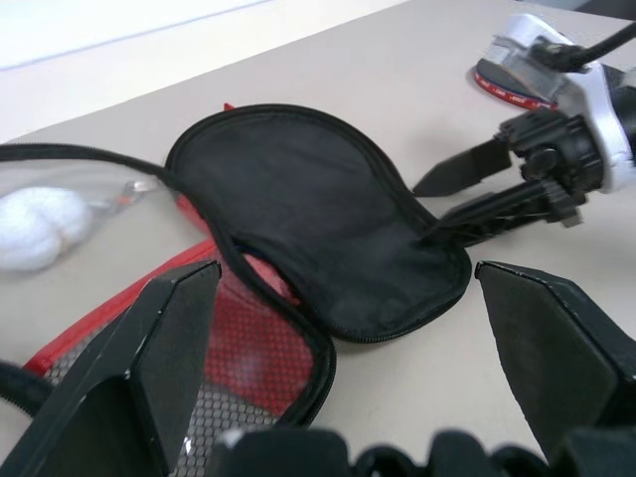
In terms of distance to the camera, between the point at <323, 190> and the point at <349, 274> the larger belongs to the point at <323, 190>.
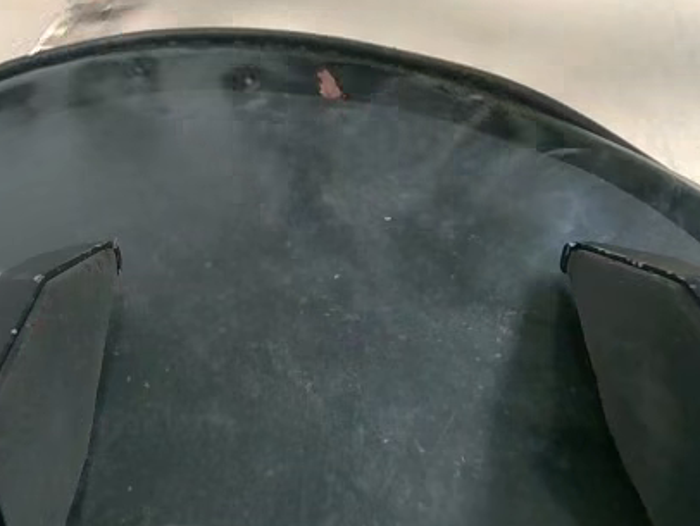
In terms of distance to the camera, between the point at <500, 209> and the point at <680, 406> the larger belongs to the point at <500, 209>.
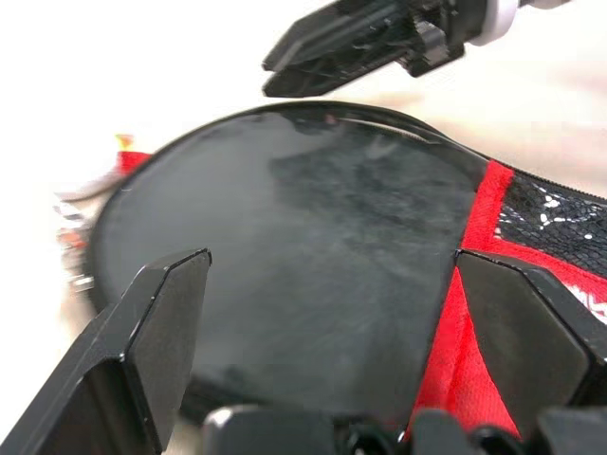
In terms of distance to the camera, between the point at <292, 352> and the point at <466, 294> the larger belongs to the point at <292, 352>.
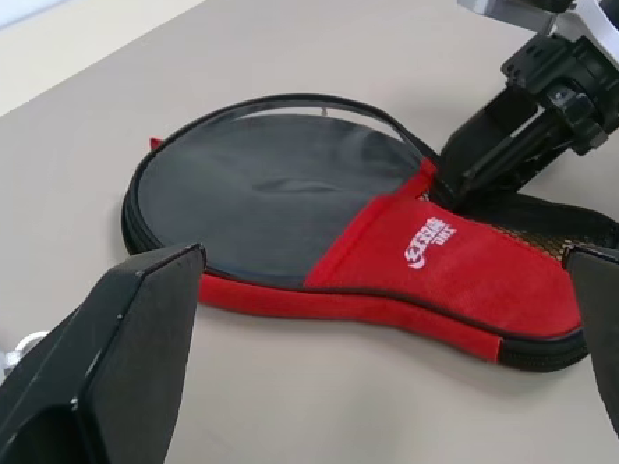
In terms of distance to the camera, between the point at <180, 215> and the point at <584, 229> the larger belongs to the point at <180, 215>.
